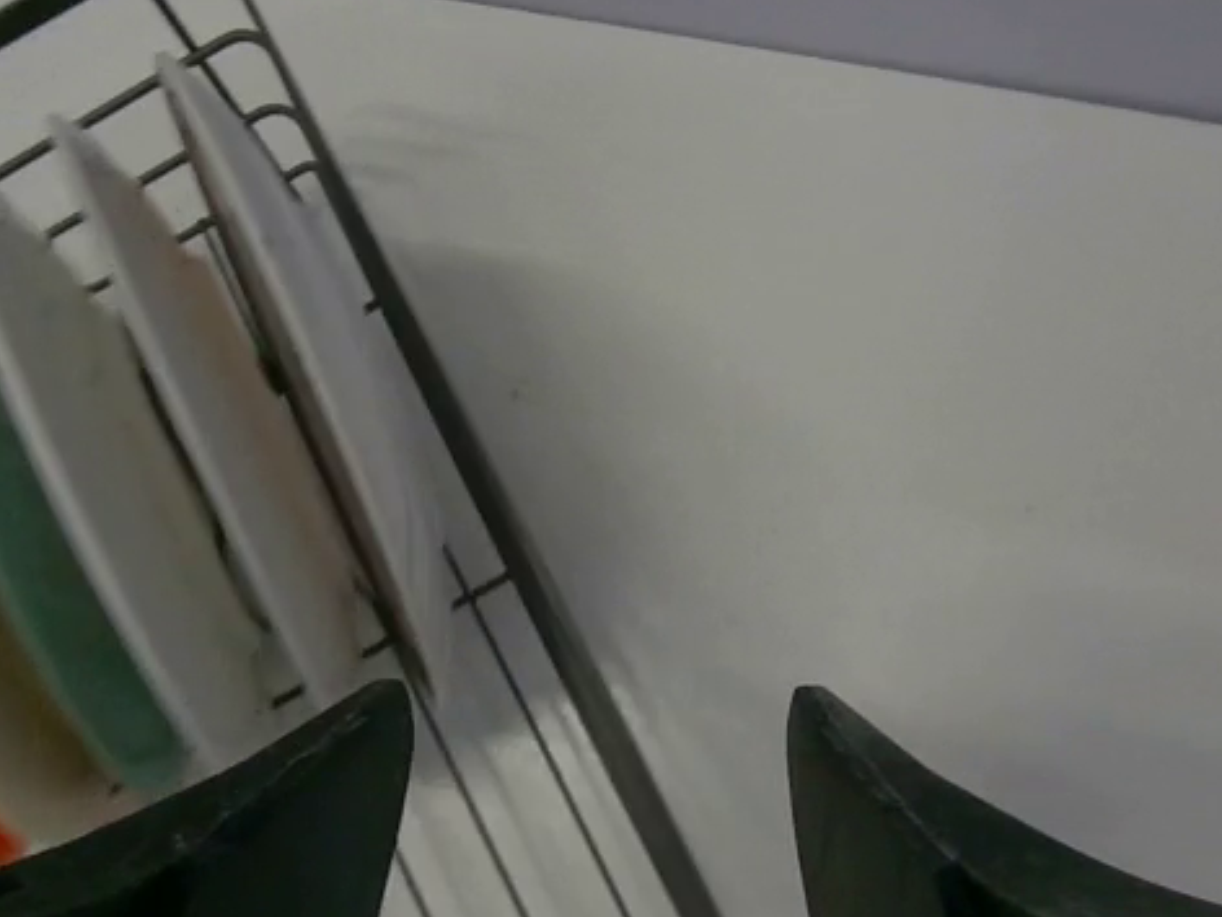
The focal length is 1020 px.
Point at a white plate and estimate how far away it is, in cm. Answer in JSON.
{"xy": [309, 294], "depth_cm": 20.5}
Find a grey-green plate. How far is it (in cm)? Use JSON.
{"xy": [32, 571], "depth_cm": 23.6}
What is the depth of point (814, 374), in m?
0.35
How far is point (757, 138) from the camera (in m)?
0.37
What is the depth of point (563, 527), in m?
0.36
